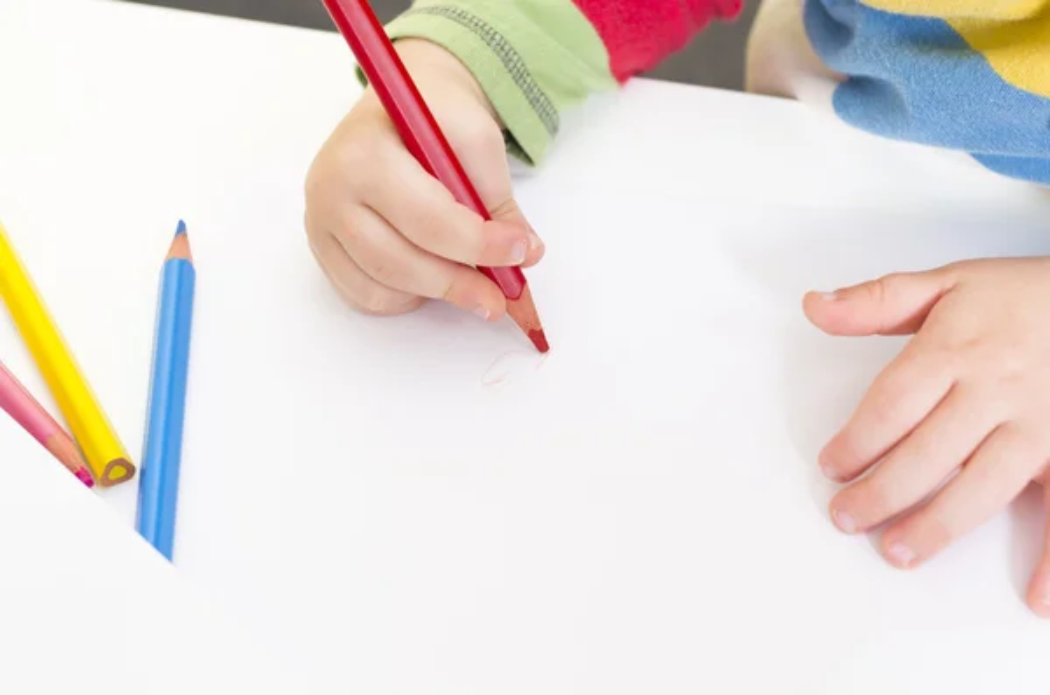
- For this image, determine the depth of the blue pencil at pixel (168, 400). I need it in millimetres. Use a full sentence.
- Measured from the camera, the blue pencil at pixel (168, 400) is 417 mm away.
- How wide should I open the fingers to get around the blue pencil at pixel (168, 400), in millimetres? Use a full sentence.
- From the image, the width of the blue pencil at pixel (168, 400) is estimated at 9 mm.
